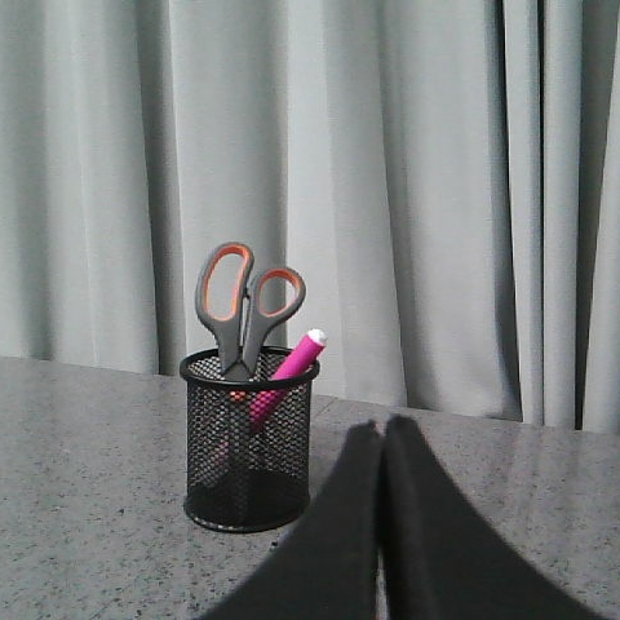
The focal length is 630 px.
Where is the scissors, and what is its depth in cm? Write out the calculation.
Location: (238, 358)
Opposite edges: (198, 283), (270, 331)
Apparent size = √((270 - 198)² + (331 - 283)²) = 87 px
Real size ≈ 6.2 cm
Depth = focal length × real size / apparent size = 630 × 6.2 / 87 = 44.9 cm
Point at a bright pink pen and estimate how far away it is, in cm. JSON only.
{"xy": [300, 358], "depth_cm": 42.7}
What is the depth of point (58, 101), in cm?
73.4
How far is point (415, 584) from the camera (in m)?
0.066
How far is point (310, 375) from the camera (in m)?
0.407
